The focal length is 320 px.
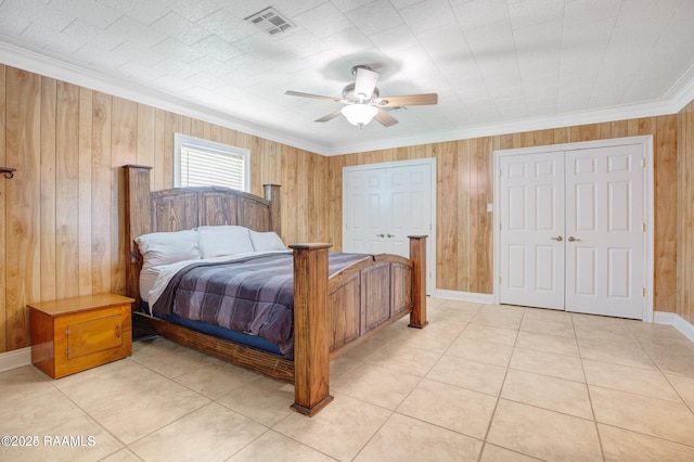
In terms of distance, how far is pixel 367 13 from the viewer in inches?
85.6

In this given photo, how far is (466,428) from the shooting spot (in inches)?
70.6

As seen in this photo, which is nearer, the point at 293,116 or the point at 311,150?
the point at 293,116

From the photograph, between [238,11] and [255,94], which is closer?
[238,11]

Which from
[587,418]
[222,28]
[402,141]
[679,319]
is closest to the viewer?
[587,418]

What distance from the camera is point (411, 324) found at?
3.60m

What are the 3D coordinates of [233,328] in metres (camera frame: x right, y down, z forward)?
(-0.79, 0.68, 2.26)

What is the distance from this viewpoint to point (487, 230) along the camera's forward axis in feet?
15.5

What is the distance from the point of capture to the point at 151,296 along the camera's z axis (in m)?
2.92

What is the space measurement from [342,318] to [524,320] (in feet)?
8.72

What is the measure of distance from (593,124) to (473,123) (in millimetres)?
1430

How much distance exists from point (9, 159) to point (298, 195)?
11.6ft

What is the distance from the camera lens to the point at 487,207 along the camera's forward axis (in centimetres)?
473

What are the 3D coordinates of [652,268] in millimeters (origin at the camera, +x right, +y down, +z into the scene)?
(3592, 440, 3822)

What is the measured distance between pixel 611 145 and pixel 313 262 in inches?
166

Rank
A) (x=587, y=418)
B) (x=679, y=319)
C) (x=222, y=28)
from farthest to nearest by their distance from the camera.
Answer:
(x=679, y=319), (x=222, y=28), (x=587, y=418)

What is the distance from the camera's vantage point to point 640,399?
2.08m

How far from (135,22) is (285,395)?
2.78 meters

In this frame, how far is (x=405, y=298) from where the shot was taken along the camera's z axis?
3.45 metres

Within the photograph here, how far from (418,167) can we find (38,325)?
190 inches

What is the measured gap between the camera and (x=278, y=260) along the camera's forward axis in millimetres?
3279

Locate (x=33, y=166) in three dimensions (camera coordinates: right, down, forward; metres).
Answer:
(-2.62, -0.54, 2.71)

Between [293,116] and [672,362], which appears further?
[293,116]
